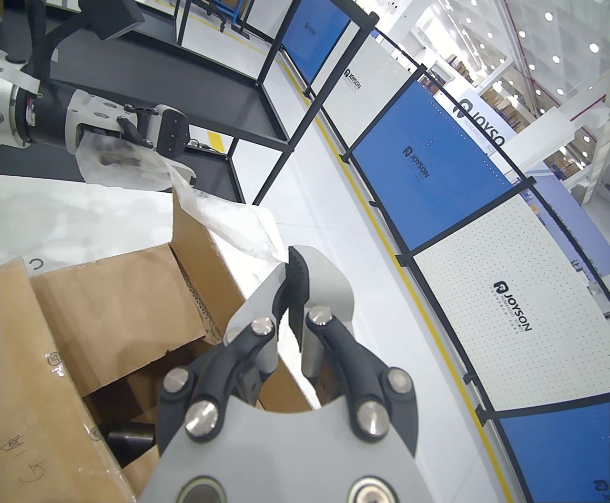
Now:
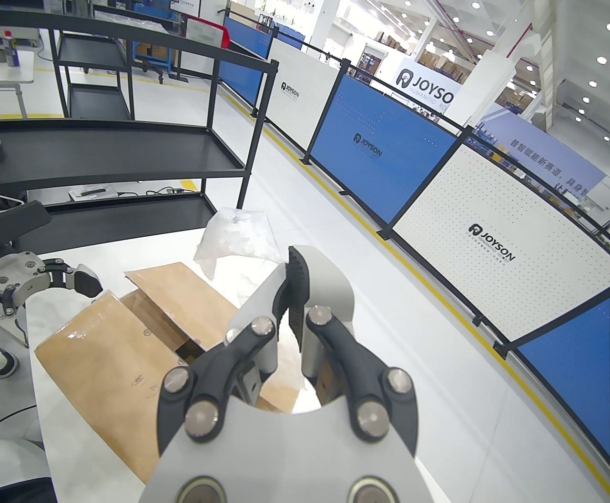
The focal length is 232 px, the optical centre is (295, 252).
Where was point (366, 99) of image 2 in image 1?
[428, 114]
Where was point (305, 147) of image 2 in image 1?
[348, 144]
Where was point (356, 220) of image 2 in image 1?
[377, 235]
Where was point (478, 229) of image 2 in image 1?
[504, 288]
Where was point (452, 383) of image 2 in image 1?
[426, 440]
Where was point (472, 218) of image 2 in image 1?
[501, 275]
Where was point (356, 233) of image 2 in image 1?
[374, 249]
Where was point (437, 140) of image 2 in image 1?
[491, 181]
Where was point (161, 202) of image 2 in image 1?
[179, 153]
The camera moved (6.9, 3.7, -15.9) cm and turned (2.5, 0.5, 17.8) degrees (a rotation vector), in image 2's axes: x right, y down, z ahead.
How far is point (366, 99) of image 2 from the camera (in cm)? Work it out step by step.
In image 1: (428, 114)
Lens distortion: too large to triangulate
Depth by eye: about 224.2 cm
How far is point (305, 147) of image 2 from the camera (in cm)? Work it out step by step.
In image 1: (348, 144)
Lens distortion: small
With the camera's turn undone = (348, 144) rotated by (-2.5, -0.5, -17.8) degrees = (312, 146)
Parallax in x = 312 - 305 = 7 px, too small to triangulate
Depth by eye: about 291.9 cm
